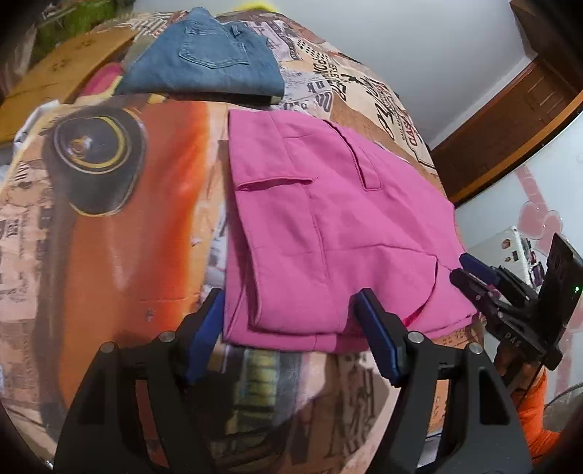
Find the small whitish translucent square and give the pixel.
I can't see the small whitish translucent square here.
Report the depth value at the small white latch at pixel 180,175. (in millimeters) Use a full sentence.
This image doesn't seem to have a small white latch in it.
